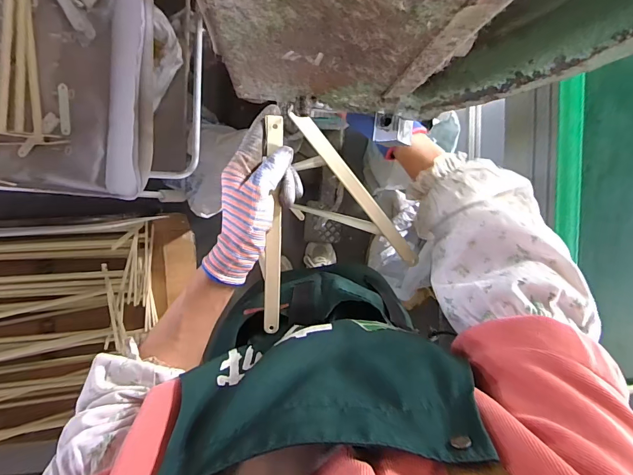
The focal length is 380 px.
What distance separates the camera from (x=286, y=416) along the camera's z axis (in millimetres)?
258

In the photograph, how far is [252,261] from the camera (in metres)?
0.41

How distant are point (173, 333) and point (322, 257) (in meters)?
1.16

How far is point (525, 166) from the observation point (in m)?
0.80

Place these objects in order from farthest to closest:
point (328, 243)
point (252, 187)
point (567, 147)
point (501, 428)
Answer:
point (328, 243), point (567, 147), point (252, 187), point (501, 428)

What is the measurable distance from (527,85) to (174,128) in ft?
4.28

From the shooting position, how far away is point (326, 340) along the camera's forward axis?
35.4 cm

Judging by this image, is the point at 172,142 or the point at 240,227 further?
the point at 172,142

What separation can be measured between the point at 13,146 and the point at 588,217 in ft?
3.53

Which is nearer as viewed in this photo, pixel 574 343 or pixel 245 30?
pixel 245 30

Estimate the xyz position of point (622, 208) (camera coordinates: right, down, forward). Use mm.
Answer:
(565, -53, 722)

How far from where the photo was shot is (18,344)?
137.6 centimetres

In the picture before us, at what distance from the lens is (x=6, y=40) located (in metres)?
0.63

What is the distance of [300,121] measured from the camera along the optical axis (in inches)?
15.86

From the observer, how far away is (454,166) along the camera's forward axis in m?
0.43

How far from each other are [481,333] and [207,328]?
26.7 cm

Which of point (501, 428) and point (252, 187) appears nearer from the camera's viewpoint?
point (501, 428)

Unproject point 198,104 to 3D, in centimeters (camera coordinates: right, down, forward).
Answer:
(-24.5, -27.4, 77.8)

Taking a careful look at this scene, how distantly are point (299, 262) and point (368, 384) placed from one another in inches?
49.10

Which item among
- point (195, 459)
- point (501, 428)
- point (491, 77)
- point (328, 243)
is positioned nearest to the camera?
point (491, 77)

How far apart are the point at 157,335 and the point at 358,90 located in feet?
1.04

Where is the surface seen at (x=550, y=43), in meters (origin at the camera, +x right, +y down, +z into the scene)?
(0.103, -0.086, 0.172)

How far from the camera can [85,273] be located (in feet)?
4.67
